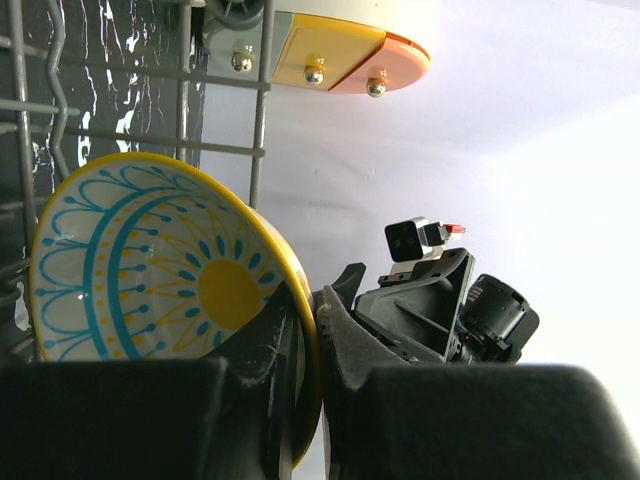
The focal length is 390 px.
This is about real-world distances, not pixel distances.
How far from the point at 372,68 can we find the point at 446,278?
0.759 feet

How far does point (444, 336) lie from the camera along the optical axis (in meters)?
0.29

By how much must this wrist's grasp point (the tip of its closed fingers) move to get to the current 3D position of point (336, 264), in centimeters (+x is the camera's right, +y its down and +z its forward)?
(3.7, 1.4, 44.1)

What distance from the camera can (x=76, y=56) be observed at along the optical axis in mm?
191

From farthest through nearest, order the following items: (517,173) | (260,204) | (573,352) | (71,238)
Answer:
(573,352), (517,173), (260,204), (71,238)

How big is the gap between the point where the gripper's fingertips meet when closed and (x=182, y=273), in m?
0.06

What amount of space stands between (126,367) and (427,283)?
0.29 meters

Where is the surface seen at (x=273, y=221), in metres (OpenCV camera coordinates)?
(-0.057, -0.031, 0.568)

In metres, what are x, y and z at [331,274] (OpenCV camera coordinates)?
(0.028, 0.048, 0.592)

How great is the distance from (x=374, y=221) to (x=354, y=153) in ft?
0.34

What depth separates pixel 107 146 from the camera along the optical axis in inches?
9.30

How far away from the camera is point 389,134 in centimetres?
56.3

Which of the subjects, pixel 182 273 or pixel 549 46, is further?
pixel 549 46

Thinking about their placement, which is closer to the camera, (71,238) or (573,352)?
(71,238)

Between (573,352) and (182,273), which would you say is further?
(573,352)

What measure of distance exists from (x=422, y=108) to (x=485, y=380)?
585 mm

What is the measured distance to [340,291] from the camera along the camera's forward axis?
0.39 m

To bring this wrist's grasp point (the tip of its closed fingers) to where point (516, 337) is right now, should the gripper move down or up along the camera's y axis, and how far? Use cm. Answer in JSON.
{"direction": "down", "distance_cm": 7.5}

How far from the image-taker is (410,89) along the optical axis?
0.55m

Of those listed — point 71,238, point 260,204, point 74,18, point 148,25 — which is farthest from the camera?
point 260,204

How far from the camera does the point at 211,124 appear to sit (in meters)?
0.53

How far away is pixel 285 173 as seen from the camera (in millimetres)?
555

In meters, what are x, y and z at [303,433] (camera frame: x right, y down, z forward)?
(-0.003, 0.055, 0.113)

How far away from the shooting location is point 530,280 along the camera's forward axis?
2.062 ft

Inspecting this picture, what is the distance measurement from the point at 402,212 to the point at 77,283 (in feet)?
1.61

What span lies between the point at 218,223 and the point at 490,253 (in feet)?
1.84

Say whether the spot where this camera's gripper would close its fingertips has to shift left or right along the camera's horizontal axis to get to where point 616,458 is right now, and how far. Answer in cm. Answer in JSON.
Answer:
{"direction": "right", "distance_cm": 2.5}
